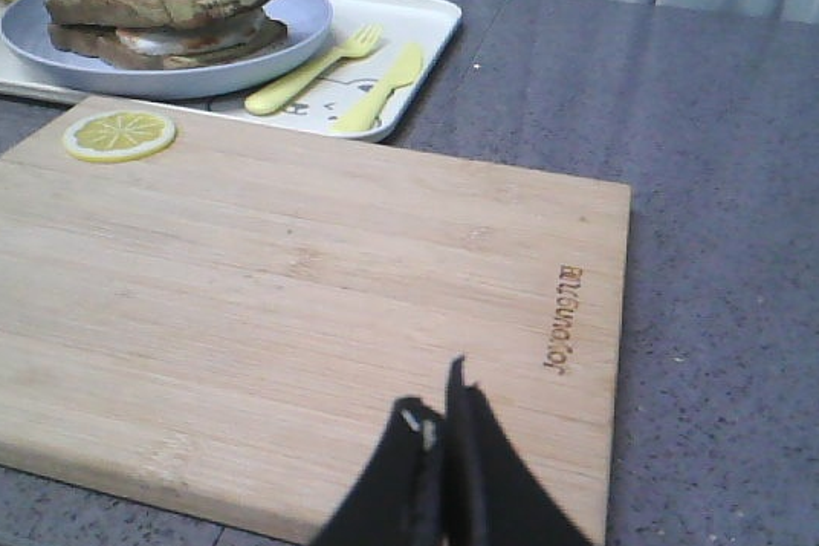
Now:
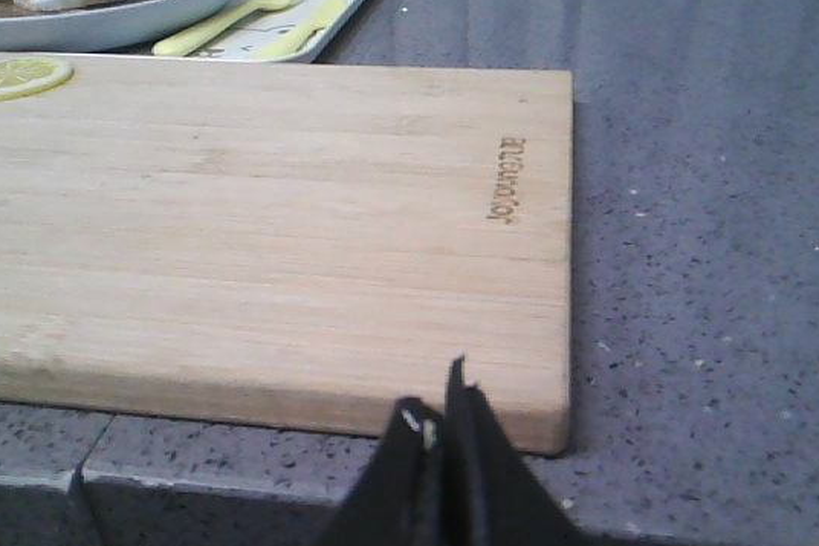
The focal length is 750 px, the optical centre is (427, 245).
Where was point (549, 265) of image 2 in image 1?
[594, 429]
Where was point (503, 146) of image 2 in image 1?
[562, 276]
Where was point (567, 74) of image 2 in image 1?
[626, 187]
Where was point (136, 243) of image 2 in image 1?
[242, 357]
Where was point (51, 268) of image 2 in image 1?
[172, 377]
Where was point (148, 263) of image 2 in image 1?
[253, 382]
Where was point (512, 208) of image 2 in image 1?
[566, 356]
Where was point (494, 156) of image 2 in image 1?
[553, 288]
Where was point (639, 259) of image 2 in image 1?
[672, 412]
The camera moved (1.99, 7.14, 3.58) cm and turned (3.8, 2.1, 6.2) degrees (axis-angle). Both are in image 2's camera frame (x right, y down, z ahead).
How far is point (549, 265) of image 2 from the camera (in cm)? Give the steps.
Match in image 1: (594, 429)
Lens distortion: small
Without the rotation = (594, 429) rotated by (-3.8, -2.1, -6.2) degrees = (590, 463)
Parallax in y = 463 − 265 = 198 px
Pixels from centre = 463 − 245 = 218 px
Depth = (focal length × move down − pixels from centre × move ahead) / parallax = (750 × 7.14 − 218 × 3.58) / 198 = (5355 − 780.44) / 198 = 4574.56 / 198 = 23.1 cm
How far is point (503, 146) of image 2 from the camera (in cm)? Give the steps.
Match in image 1: (562, 276)
Lens distortion: small
Without the rotation = (562, 276) rotated by (-3.8, -2.1, -6.2) degrees = (540, 312)
Parallax in y = 312 − 146 = 166 px
Pixels from centre = 312 − 245 = 67 px
Depth = (focal length × move down − pixels from centre × move ahead) / parallax = (750 × 7.14 − 67 × 3.58) / 166 = (5355 − 239.86) / 166 = 5115.14 / 166 = 30.8 cm
